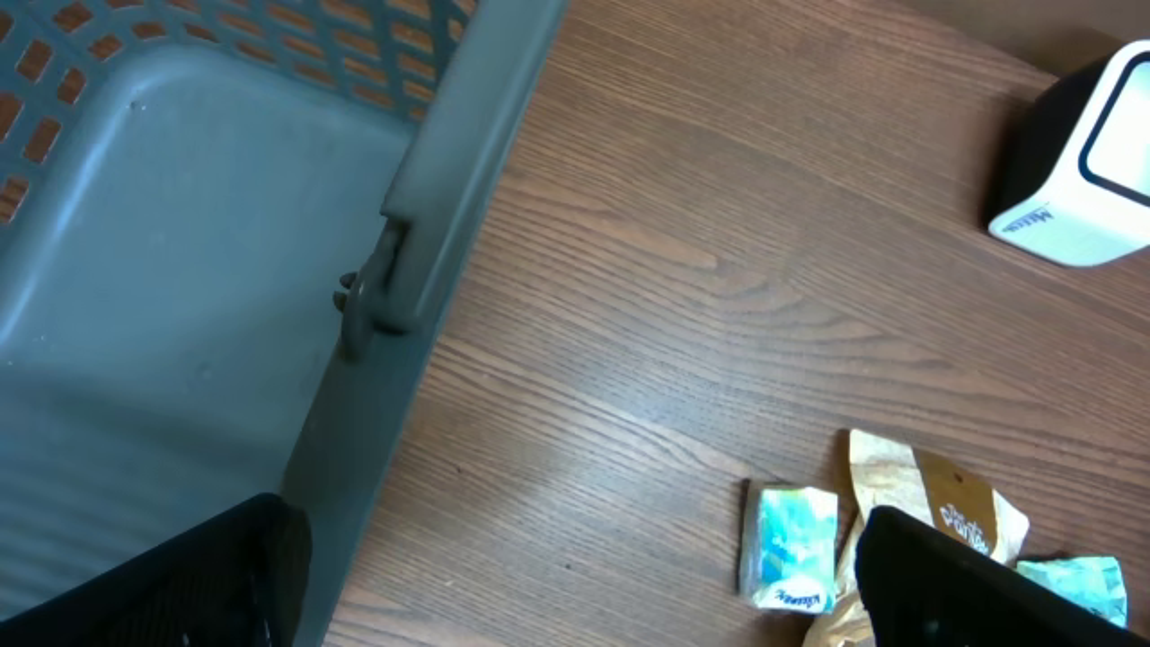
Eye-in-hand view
> Pulling the teal packet at 787,513 toward the side edge of the photo it's farthest from: left or right?
Left
> If every pixel's y were replaced by height minus y, which side would the grey basket at 221,124 land on, right or left?
Left
> If something struck the teal packet at 787,513 on its right as seen in the photo, would the teal packet at 787,513 move toward the middle or the edge of the frame?
The middle
